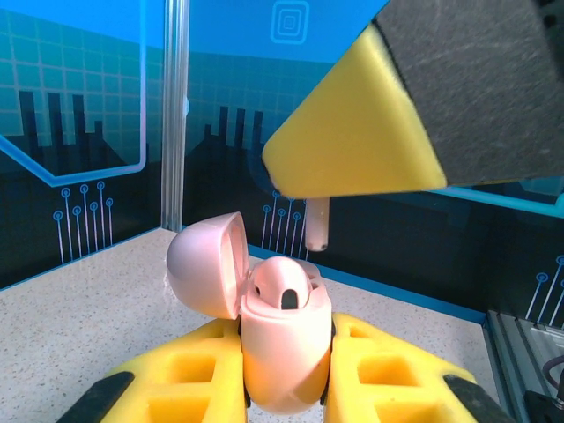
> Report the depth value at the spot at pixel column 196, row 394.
approximately 60 millimeters
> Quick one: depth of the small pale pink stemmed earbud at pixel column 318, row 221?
approximately 93 millimeters
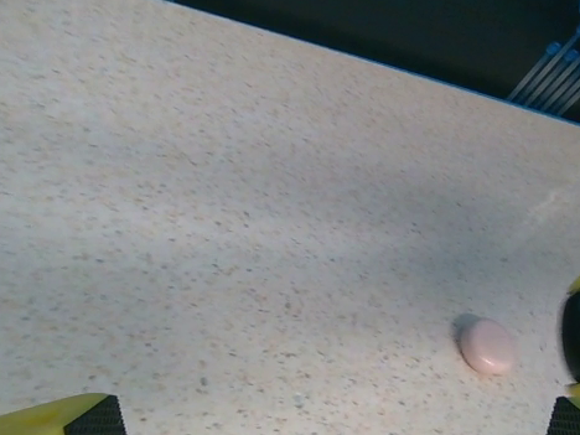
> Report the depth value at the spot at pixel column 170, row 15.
approximately 516 millimeters
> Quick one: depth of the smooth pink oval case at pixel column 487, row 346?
approximately 379 millimeters
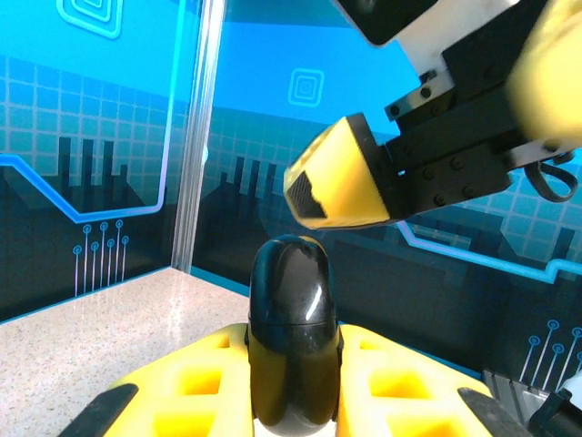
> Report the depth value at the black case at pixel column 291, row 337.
approximately 73 millimeters
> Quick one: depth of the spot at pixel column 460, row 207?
approximately 658 millimeters
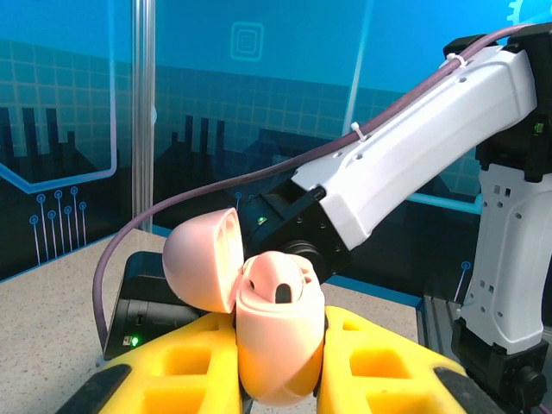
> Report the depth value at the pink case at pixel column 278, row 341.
approximately 68 millimeters
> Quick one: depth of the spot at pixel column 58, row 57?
approximately 623 millimeters
